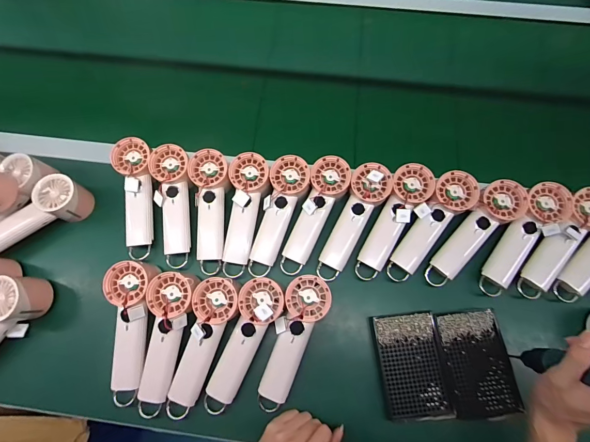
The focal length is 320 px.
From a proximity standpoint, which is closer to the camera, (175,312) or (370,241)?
(175,312)

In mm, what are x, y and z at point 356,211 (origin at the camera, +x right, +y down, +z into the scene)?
(96, -14, 503)

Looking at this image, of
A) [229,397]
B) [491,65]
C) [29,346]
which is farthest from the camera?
[491,65]

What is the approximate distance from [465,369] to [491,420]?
0.064 metres

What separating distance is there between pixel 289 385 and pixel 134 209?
0.363 meters

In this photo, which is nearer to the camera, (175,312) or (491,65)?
(175,312)

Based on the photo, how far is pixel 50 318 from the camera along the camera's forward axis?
0.505m

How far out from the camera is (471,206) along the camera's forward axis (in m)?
0.494

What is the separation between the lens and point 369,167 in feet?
1.666

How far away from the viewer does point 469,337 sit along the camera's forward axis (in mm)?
462

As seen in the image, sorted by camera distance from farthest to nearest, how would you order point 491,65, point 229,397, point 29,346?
point 491,65 > point 29,346 > point 229,397

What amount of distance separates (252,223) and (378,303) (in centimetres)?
23.3

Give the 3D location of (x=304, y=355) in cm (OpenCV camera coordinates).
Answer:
(1.4, 19.5, 46.4)

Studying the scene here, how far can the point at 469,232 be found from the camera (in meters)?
0.498

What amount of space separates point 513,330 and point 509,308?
33 mm

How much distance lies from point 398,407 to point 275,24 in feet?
2.443

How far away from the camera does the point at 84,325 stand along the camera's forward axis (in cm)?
52.6

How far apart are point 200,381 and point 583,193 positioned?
63.9cm

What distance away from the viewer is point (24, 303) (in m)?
0.455

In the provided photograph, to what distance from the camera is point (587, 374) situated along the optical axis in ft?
1.055

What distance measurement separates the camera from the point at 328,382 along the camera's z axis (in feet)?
1.520

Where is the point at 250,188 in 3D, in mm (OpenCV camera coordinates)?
(-69, -51, 505)

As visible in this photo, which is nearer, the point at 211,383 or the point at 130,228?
the point at 211,383
